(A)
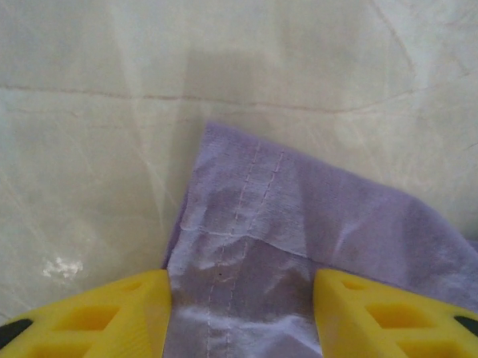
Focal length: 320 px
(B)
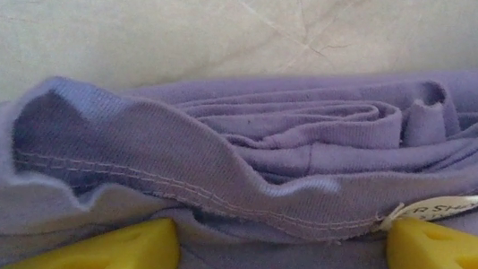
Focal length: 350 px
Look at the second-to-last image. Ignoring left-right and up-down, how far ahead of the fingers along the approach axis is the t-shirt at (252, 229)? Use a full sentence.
The forward offset of the t-shirt at (252, 229) from the gripper's fingertips along the gripper's pointing direction is 0.006 metres.
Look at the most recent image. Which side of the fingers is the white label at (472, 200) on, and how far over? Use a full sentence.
In the left-right direction, the white label at (472, 200) is displaced from the claw by 0.049 metres to the right.
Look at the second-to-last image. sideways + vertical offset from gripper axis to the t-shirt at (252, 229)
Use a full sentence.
Lining up the fingers on the t-shirt at (252, 229) means moving them 0.003 metres to the right and 0.016 metres up.
